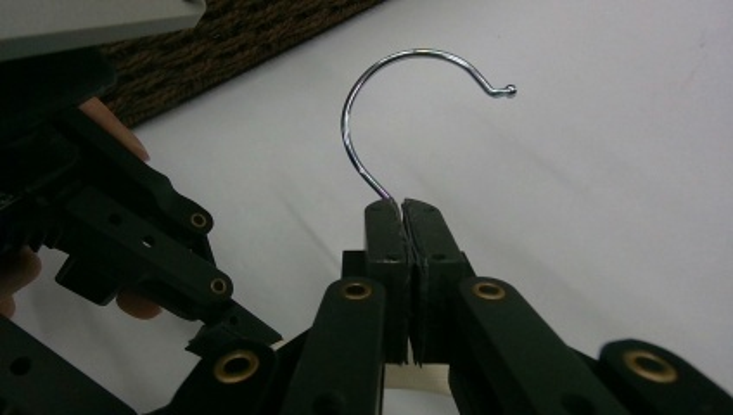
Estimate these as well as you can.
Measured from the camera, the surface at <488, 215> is 179 mm away.
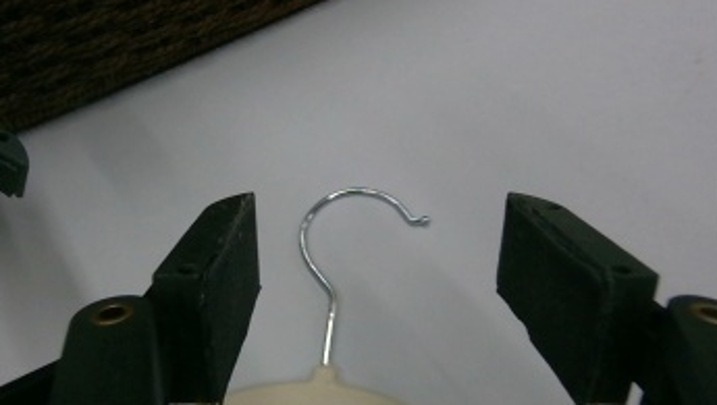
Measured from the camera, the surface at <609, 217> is 191 mm away.
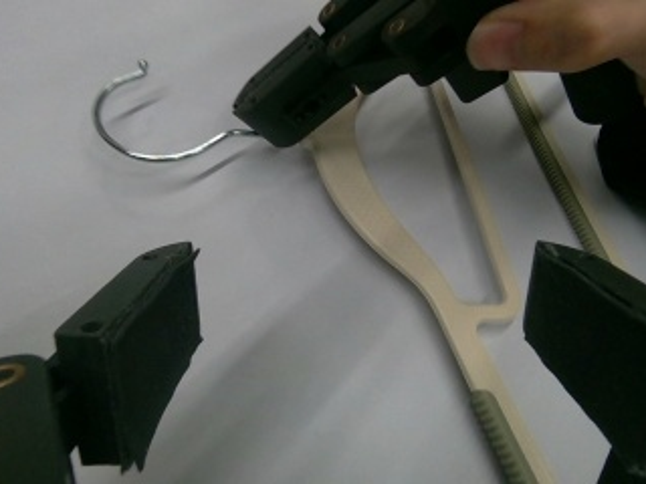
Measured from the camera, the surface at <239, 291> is 145 mm away.
